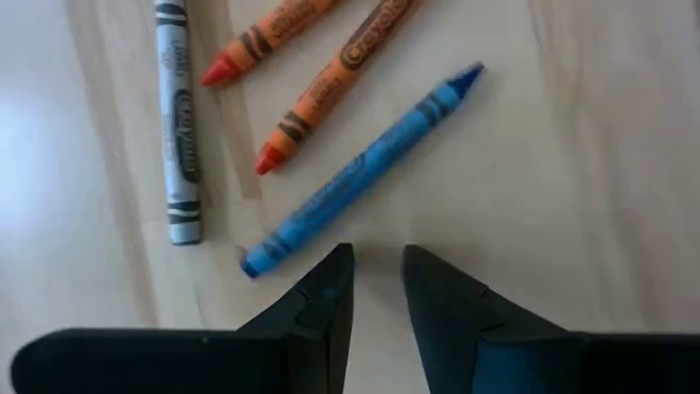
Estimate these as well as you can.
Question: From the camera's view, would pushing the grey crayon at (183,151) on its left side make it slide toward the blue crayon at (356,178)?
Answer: yes

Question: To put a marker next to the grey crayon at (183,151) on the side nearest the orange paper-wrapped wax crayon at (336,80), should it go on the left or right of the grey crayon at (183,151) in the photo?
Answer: right

